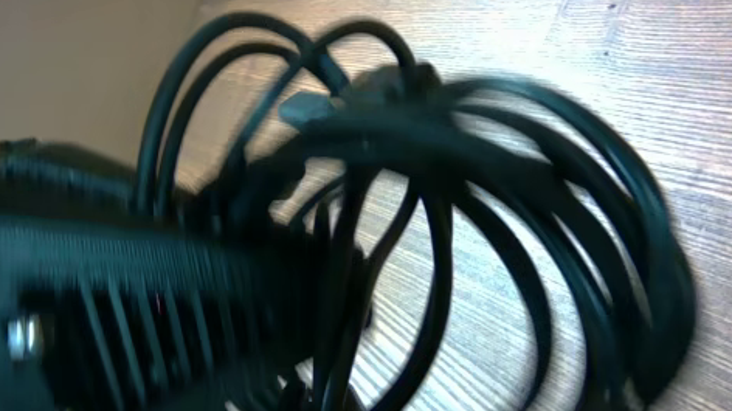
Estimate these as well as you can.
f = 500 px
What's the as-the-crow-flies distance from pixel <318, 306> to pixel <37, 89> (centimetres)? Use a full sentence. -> The straight-line distance between pixel <318, 306> and pixel <37, 89> is 73.3 cm.
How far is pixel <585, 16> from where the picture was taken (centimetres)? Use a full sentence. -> Along the camera's viewing axis, pixel <585, 16> is 29.3 cm out.
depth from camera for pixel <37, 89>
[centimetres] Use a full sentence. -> Pixel <37, 89> lies at roughly 65.5 cm from the camera.
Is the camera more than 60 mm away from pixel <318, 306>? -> yes
